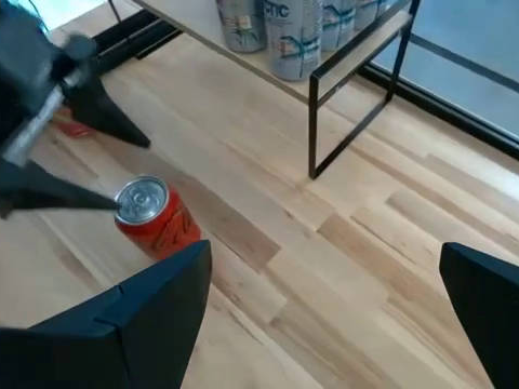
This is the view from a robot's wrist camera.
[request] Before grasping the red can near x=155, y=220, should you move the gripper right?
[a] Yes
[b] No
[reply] b
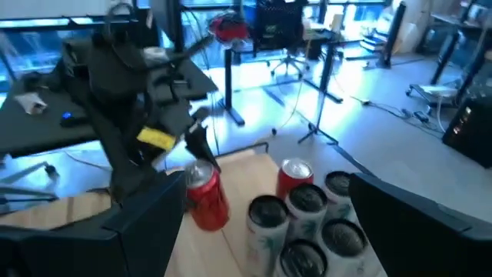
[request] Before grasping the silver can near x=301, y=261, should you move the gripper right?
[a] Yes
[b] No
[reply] a
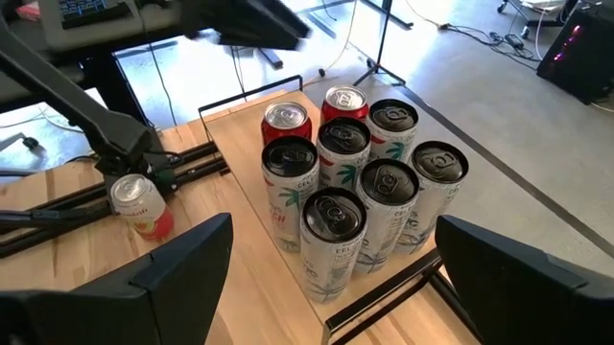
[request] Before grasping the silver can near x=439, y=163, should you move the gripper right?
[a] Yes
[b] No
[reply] a
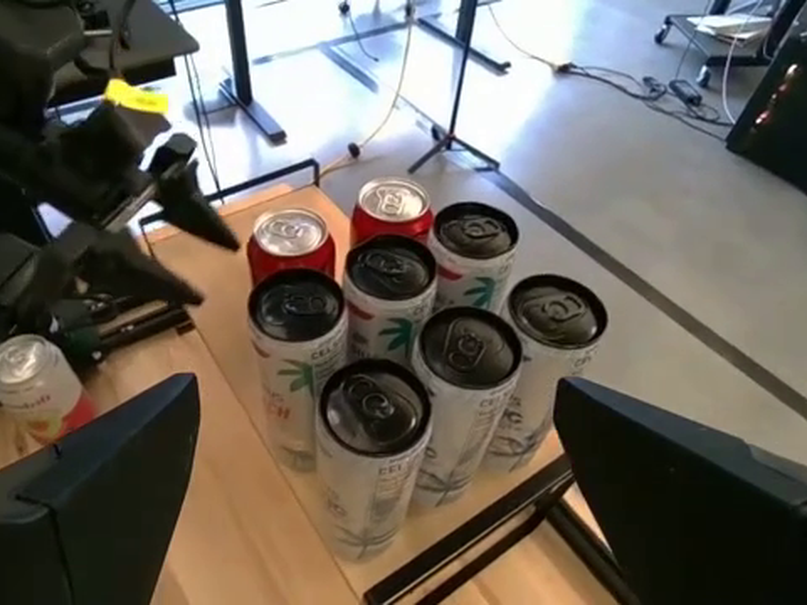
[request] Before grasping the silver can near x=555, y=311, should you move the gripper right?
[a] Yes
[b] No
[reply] a
